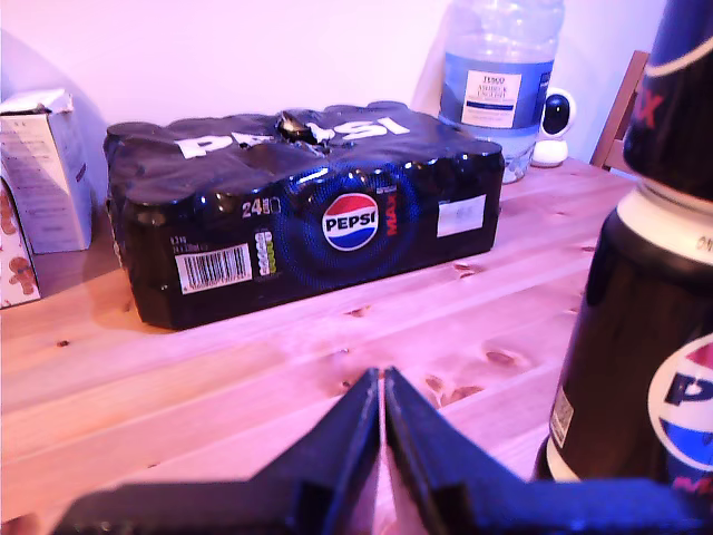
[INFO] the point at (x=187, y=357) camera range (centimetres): 41.5
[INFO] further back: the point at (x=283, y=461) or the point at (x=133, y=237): point at (x=133, y=237)
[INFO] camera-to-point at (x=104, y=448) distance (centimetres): 33.6
